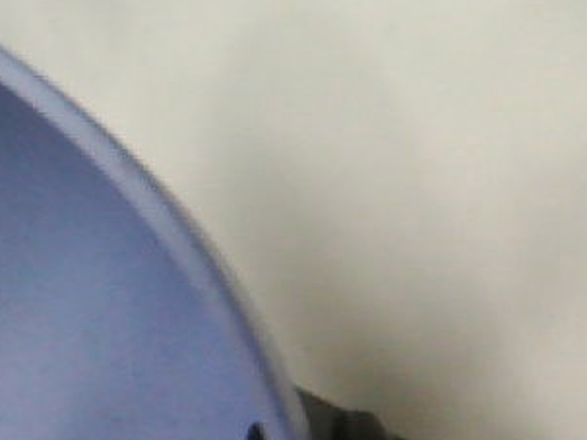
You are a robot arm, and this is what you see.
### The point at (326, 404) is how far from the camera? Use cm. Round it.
44 cm

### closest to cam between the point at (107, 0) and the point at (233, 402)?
the point at (233, 402)

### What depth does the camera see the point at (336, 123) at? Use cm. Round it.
34 cm

